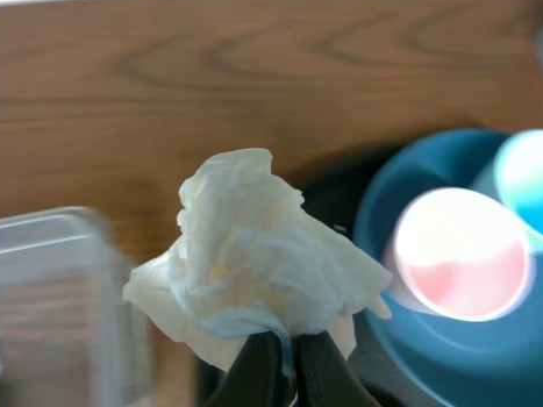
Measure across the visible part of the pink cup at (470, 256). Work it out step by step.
Real size ≈ 8.0 cm
Edges: (391, 238), (533, 271)
Size in pixels = √((533 - 391)² + (271 - 238)²) = 146 px
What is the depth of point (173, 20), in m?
0.385
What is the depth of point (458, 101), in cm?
35.7
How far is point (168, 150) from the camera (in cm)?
33.3
